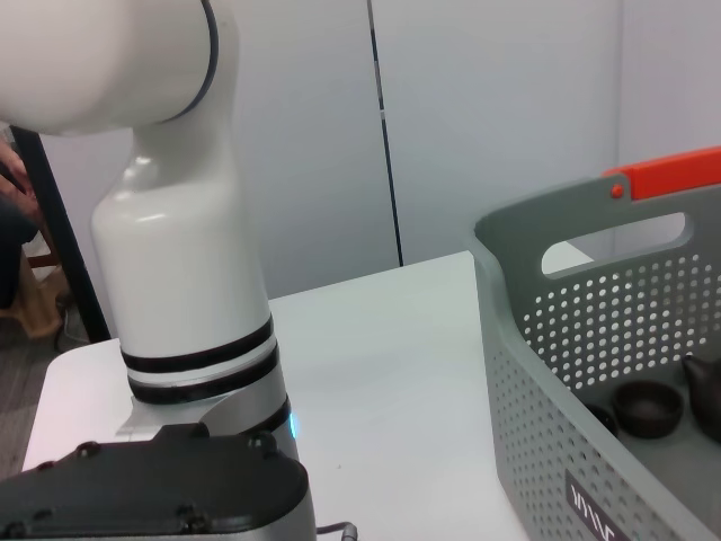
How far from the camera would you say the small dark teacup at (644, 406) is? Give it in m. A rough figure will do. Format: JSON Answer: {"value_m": 0.51}
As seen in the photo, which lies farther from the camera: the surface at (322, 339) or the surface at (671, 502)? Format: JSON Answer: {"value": "surface at (322, 339)"}
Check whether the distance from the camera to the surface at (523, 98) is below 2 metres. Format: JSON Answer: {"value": true}
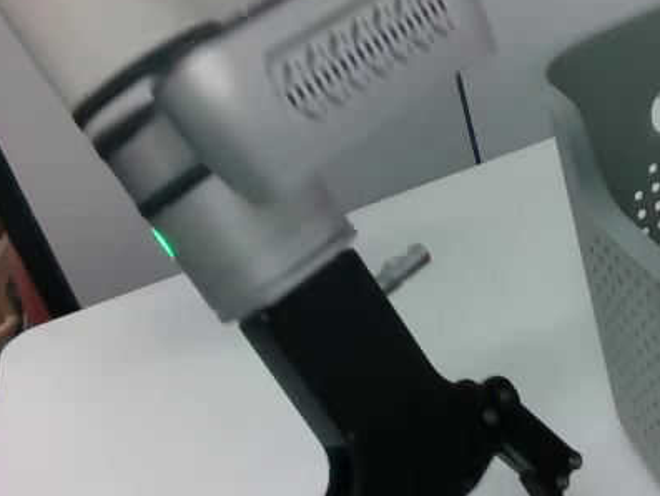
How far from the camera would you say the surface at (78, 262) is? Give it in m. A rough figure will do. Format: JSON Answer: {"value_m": 0.91}
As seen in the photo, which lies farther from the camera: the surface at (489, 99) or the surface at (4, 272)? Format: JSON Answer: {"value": "surface at (4, 272)"}
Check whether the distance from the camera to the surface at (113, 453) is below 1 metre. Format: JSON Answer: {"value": true}
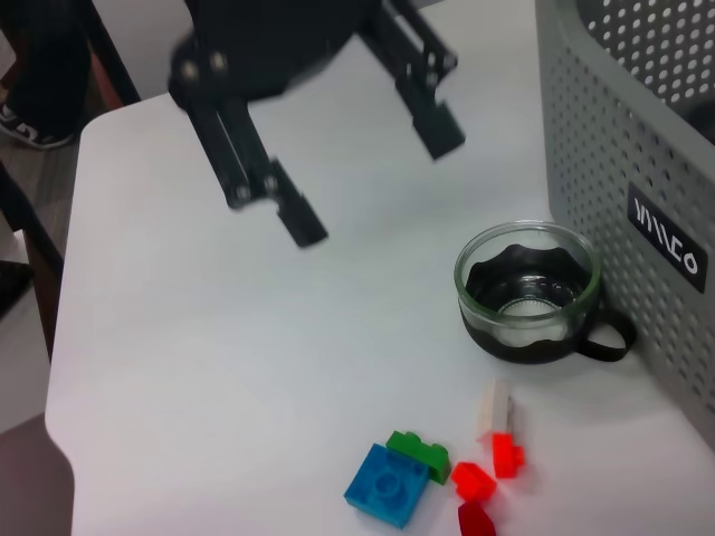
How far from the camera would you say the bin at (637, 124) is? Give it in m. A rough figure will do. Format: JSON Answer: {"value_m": 0.27}
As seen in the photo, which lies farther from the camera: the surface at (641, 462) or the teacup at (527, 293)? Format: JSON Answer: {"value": "teacup at (527, 293)"}
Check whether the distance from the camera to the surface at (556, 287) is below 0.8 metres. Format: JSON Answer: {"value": true}
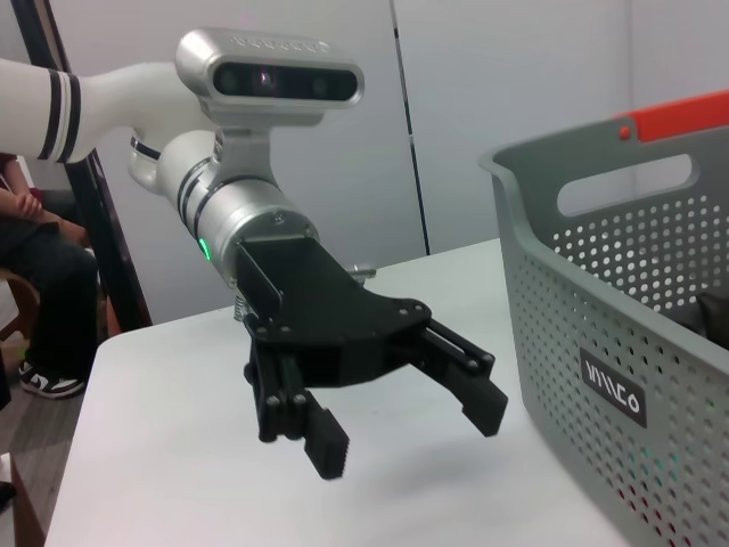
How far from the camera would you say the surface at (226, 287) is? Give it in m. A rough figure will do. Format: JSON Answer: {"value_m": 0.91}
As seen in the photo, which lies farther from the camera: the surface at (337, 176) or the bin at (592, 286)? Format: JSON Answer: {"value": "surface at (337, 176)"}
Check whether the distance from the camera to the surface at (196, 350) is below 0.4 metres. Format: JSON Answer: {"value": false}
